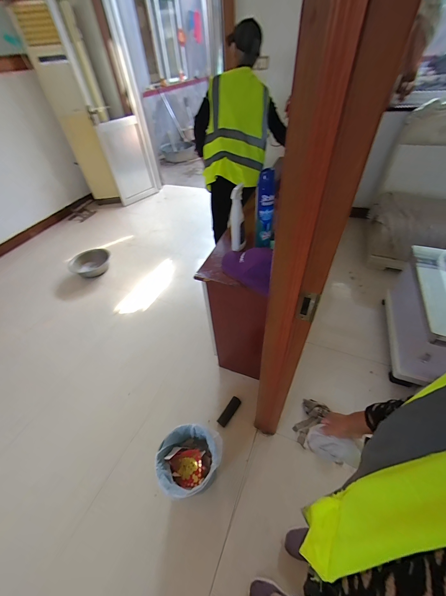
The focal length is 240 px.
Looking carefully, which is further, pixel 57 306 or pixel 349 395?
pixel 57 306

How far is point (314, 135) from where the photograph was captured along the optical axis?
0.30 metres

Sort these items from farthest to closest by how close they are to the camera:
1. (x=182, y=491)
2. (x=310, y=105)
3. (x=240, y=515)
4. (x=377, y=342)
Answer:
(x=377, y=342) → (x=240, y=515) → (x=182, y=491) → (x=310, y=105)

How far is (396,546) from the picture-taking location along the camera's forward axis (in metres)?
0.18

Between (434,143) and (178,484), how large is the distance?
2834 millimetres

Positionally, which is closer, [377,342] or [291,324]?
[291,324]

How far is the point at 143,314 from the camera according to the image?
1.94m

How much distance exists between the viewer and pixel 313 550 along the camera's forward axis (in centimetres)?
28.6

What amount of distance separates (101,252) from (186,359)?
4.337 ft

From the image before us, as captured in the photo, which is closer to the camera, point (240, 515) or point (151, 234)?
point (240, 515)

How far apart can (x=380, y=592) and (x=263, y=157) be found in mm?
1842

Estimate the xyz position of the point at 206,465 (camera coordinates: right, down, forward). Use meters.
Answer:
(-0.071, 0.704, 0.993)

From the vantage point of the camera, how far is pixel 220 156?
1483 mm

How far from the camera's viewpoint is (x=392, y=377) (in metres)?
1.35

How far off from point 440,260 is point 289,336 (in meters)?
1.31

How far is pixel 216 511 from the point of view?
1.04 m

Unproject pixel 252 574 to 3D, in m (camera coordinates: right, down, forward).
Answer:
(0.110, 1.046, 0.895)

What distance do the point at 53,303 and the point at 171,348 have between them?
1094mm

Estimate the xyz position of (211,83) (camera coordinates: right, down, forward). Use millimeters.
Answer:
(-72, -1346, 1483)

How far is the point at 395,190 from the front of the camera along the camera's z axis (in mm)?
2120

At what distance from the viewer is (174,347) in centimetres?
200.8

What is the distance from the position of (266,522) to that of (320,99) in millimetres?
1369

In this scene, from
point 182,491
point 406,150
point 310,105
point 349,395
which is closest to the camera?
point 310,105
